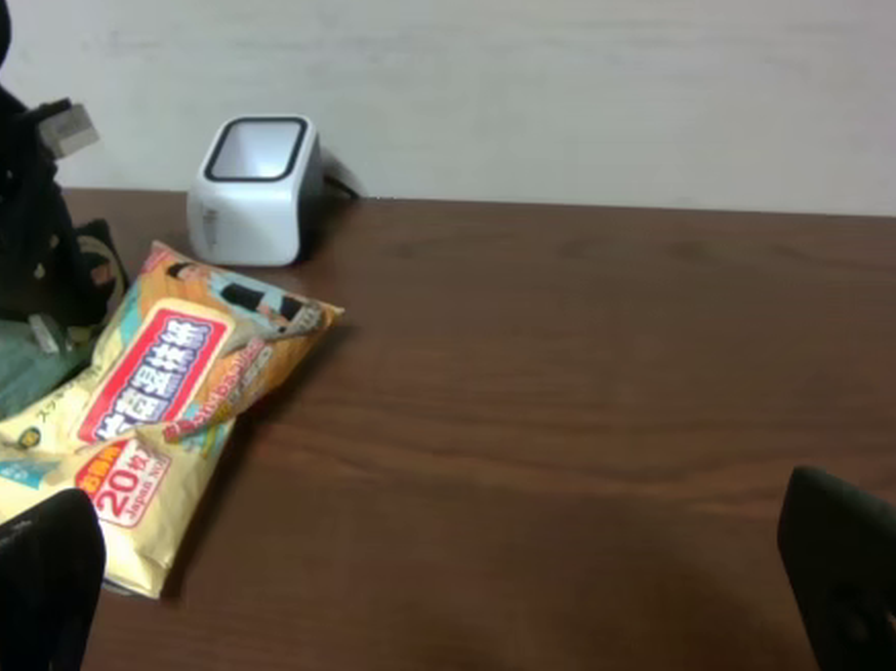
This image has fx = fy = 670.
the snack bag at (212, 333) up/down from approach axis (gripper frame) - Down by 9cm.
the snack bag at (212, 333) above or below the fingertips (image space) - Above.
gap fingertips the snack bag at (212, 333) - 28cm.
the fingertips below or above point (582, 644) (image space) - Above.
